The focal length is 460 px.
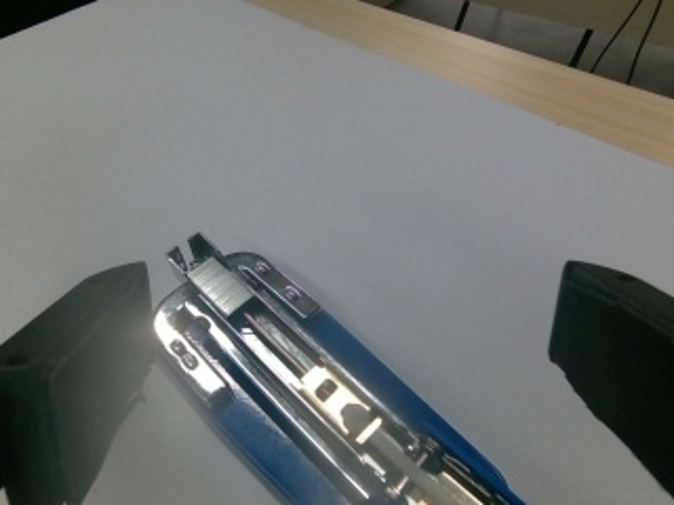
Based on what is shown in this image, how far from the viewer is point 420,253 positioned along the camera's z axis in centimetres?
20.3

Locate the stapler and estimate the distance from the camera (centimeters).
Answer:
(287, 348), 14.1 centimeters

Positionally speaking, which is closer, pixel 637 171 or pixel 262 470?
pixel 262 470

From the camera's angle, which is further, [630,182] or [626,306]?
[630,182]

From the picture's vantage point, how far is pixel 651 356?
7.3 centimetres

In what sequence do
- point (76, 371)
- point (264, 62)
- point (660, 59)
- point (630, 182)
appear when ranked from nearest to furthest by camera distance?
1. point (76, 371)
2. point (630, 182)
3. point (264, 62)
4. point (660, 59)

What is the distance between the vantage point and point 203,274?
6.12 inches

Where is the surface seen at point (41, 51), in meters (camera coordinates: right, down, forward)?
(-0.231, -0.157, 0.342)

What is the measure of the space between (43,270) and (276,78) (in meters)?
0.184

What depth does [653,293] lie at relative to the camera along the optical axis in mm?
81

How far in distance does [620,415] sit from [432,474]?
53 millimetres

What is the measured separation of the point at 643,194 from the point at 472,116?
3.69 inches

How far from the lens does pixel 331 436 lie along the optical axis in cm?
12.7

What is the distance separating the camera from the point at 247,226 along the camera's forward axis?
21.6 cm

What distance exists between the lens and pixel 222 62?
0.317m

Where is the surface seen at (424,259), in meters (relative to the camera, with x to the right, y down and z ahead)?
(0.037, 0.003, 0.201)

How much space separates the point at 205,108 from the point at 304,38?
0.102 m

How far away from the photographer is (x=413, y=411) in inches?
5.30
